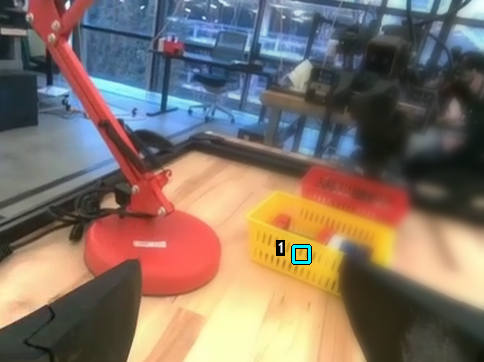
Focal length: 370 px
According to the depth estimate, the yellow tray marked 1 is thirty-eight centimetres from the camera.
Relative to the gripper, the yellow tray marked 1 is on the right.
